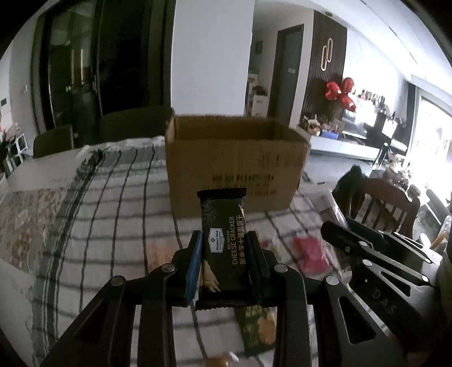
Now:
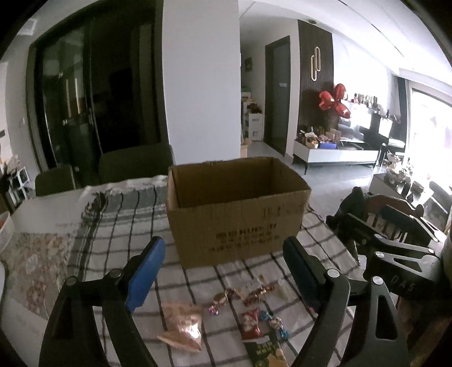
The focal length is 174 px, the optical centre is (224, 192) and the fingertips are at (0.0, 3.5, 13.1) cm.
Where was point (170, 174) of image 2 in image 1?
[172, 121]
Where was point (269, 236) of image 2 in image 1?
[266, 189]
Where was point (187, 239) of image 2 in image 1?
[182, 179]
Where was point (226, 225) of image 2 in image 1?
[223, 167]
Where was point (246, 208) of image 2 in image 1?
[245, 150]
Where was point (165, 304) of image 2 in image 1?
[151, 251]
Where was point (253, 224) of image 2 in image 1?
[251, 171]
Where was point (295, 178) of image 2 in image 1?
[295, 136]
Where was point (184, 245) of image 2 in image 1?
[178, 185]
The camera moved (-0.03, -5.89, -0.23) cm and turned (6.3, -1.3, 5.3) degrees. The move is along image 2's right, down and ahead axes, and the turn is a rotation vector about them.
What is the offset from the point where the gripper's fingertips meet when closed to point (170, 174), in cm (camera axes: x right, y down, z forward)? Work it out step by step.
In image 1: (172, 121)
Lens distortion: too large to triangulate
Estimated depth ≈ 32.8 cm
Right of the camera ≈ -10.4 cm
Down from the camera ≈ -3.5 cm
Offset = (right, down, depth) − fingertips = (-10.4, -3.5, 32.8) − (0.0, 3.5, 13.1) = (-10.4, -7.0, 19.7) cm
Is that point where the fingertips would close? no
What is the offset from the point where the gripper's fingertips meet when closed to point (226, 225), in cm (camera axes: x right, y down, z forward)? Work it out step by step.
In image 1: (223, 167)
Lens distortion: small
Corrected for the turn = (223, 167) rotated by (-6.3, 1.3, -5.3) degrees = (226, 186)
Parallax in y = 186 − 225 = -39 px
Pixels from centre = 186 − 192 = -6 px
Depth = (focal length × move down − pixels from centre × move ahead) / parallax = (174 × (-5.89) − (-6) × (-0.23)) / (-39) = (-1024.86 − 1.38) / (-39) = -1026.24 / (-39) = 26.3 cm
Right of the camera ≈ 0.4 cm
Down from the camera ≈ 5.2 cm
Offset = (right, down, depth) − fingertips = (0.4, 5.2, 26.3) − (0.0, 3.5, 13.1) = (0.4, 1.7, 13.2) cm
Is that point where the fingertips would close? no
